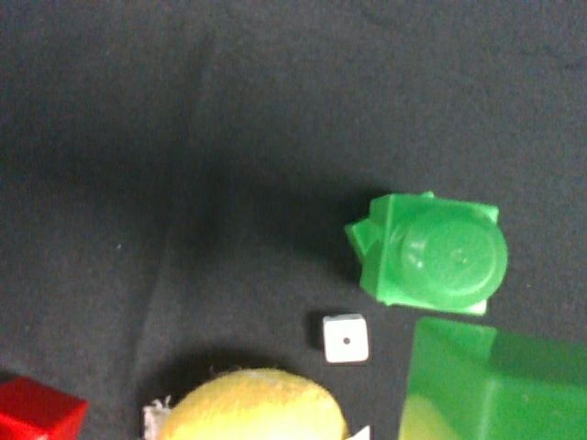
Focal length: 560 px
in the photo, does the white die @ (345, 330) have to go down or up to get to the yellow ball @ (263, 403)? Down
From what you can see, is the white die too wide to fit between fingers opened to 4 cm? No
